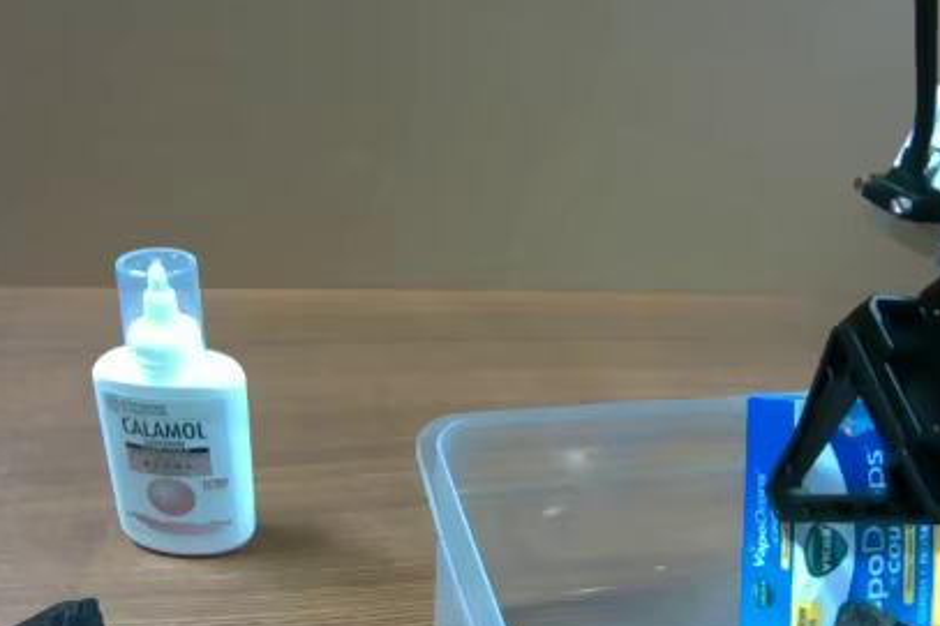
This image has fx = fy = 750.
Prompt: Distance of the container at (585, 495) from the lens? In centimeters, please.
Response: Roughly 32.8 cm.

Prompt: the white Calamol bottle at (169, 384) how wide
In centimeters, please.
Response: Roughly 6.0 cm.

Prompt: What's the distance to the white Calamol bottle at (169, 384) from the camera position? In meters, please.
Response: Roughly 0.294 m.

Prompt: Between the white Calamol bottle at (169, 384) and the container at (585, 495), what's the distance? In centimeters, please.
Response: 17.8 cm or so.

